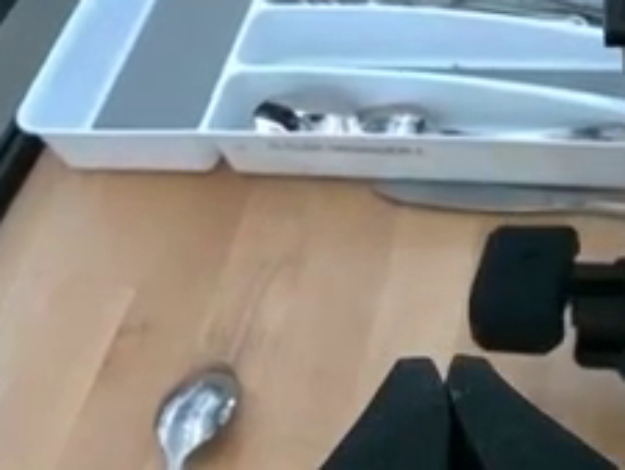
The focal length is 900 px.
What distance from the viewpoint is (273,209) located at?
0.534m

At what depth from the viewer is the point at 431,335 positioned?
45.9cm

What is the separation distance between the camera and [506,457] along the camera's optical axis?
0.253 ft

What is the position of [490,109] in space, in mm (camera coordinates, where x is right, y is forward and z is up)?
(104, 523, 73)

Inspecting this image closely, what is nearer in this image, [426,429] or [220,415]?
[426,429]

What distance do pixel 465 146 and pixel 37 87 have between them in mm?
274

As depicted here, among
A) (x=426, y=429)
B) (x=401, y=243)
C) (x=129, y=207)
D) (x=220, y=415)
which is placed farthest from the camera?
(x=129, y=207)

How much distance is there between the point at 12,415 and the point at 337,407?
174 millimetres

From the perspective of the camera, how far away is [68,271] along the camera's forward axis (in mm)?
536

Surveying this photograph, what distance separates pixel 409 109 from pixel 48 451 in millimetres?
276

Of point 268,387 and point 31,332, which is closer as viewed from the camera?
point 268,387

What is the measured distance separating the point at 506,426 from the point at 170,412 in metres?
0.387

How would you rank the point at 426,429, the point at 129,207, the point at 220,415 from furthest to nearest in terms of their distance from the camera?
the point at 129,207, the point at 220,415, the point at 426,429

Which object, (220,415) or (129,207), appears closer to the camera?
(220,415)

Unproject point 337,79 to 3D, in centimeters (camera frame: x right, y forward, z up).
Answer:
(1.6, 53.9, 9.3)

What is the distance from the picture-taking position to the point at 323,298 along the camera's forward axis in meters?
0.487

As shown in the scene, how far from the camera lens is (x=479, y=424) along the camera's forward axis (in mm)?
84

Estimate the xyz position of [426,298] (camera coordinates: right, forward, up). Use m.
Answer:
(0.061, 0.473, -0.034)

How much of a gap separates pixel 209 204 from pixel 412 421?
18.48 inches

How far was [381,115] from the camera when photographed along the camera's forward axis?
0.536 m

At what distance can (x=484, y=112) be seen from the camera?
0.525 m

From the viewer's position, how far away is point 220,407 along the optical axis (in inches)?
17.71

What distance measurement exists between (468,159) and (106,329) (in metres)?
0.219
